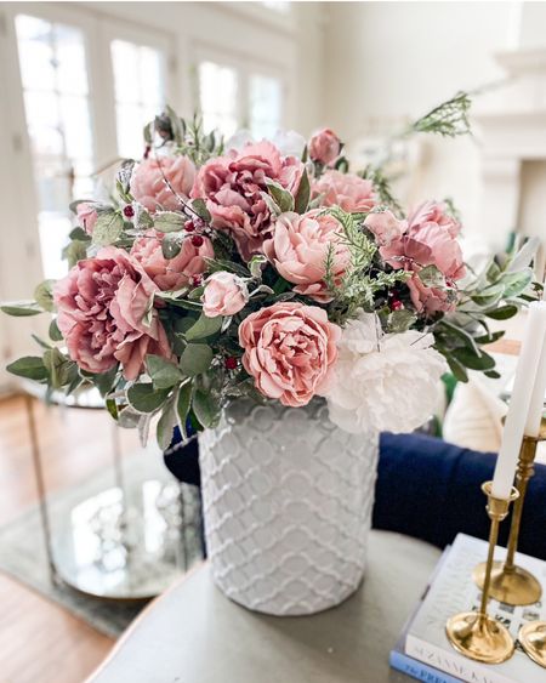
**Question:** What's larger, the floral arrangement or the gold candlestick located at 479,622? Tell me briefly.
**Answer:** The floral arrangement, I'd say.

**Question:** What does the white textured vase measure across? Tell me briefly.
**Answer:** Approximately 207 mm.

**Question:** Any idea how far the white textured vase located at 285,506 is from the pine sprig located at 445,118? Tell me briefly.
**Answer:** They're about 524 mm apart.

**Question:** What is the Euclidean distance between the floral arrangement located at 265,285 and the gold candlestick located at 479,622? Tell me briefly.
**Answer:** About 477 mm, straight-line.

